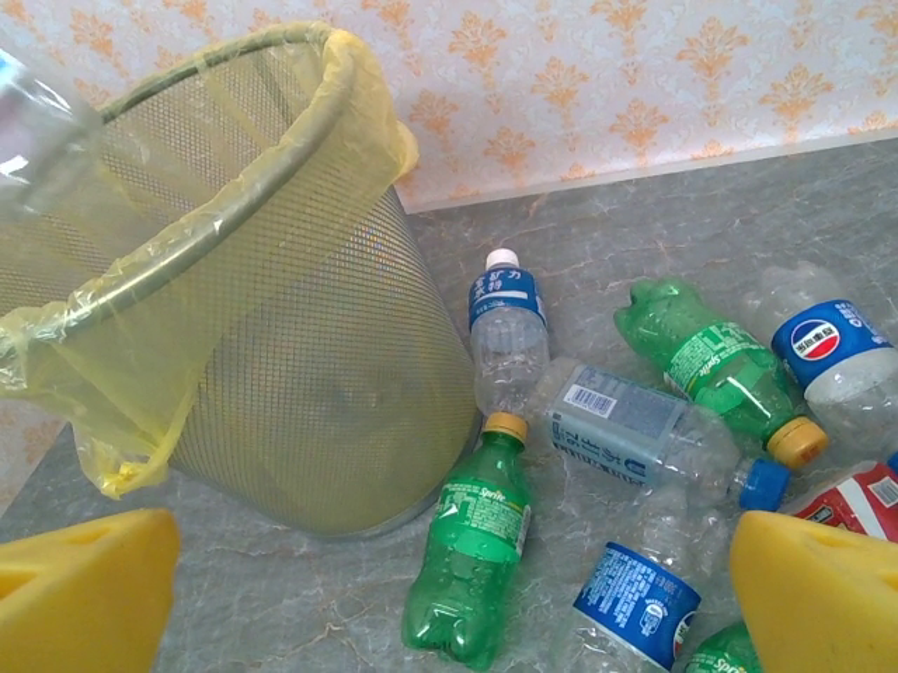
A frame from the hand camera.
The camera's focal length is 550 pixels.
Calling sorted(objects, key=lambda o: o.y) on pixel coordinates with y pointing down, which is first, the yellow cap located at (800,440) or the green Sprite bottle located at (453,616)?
the yellow cap

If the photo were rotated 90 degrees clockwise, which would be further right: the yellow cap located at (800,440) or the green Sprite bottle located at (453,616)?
the yellow cap

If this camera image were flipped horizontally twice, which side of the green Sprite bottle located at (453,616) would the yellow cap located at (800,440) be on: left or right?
right

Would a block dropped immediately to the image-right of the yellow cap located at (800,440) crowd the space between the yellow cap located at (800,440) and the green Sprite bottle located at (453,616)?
no

